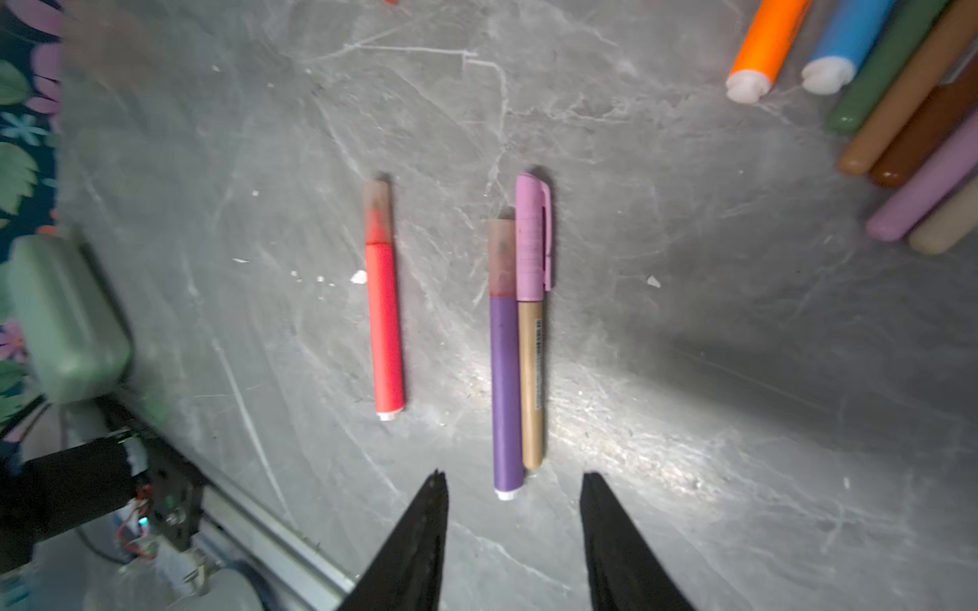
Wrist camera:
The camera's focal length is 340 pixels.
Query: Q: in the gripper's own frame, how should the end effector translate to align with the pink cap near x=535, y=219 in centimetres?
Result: 1.4 centimetres to the right; 4.3 centimetres up.
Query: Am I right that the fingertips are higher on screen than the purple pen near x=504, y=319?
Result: No.
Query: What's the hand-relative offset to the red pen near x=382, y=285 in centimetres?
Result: 7.4 centimetres to the left; 0.1 centimetres up; 12.3 centimetres forward.
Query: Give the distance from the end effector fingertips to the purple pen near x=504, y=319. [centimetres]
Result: 8.6 centimetres.
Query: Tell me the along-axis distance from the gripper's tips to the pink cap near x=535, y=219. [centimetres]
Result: 10.1 centimetres.
